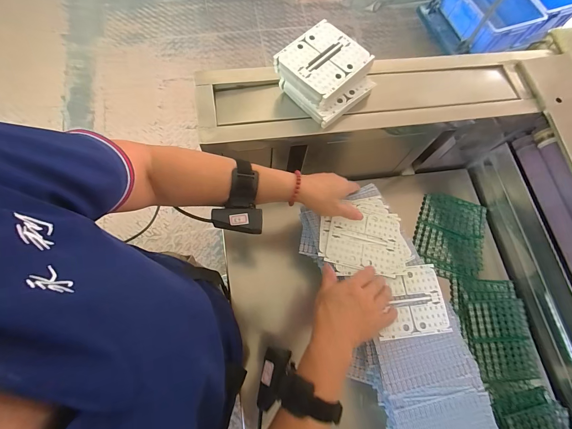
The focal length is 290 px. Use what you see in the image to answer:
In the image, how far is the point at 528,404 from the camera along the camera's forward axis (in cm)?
52.6

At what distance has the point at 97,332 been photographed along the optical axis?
186mm

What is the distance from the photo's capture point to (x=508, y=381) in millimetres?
543

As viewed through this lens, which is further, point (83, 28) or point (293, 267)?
point (83, 28)

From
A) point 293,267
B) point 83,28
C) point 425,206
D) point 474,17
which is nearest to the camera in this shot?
point 425,206

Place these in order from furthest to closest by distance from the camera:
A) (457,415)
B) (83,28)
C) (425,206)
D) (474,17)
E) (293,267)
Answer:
(83,28)
(474,17)
(293,267)
(425,206)
(457,415)

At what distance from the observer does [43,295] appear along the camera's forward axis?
169 mm

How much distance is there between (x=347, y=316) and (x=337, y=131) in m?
0.286

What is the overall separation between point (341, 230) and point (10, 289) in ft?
1.333

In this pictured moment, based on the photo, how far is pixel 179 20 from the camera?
1802mm

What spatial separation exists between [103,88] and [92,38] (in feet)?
1.353

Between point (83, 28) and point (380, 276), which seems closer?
point (380, 276)

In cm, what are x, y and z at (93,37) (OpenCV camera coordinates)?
(-116.5, -107.4, 174.5)

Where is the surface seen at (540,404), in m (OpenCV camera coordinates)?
(0.464, 0.347, 0.526)

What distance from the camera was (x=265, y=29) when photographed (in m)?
1.804

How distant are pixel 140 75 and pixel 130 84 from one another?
0.252 feet

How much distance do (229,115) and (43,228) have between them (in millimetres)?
375

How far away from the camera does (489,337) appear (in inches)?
21.95

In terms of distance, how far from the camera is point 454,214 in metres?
0.643

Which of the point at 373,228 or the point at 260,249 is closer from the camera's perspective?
the point at 373,228

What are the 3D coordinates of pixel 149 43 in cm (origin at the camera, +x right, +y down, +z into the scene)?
(-81.3, -102.0, 171.4)

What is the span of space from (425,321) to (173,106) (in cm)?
164.9

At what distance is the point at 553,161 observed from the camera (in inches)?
20.99
